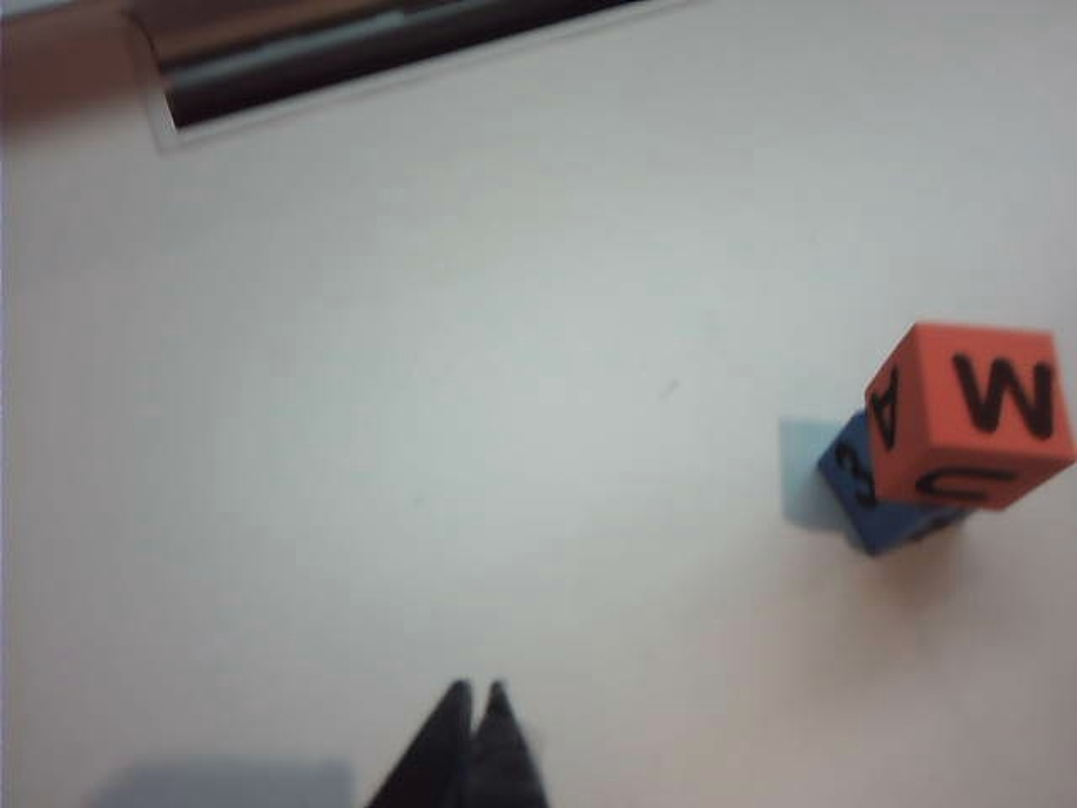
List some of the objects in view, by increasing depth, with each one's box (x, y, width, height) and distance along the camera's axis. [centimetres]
red letter cube: [865, 323, 212, 187]; 26.5 cm
blue letter cube: [818, 411, 151, 145]; 32.9 cm

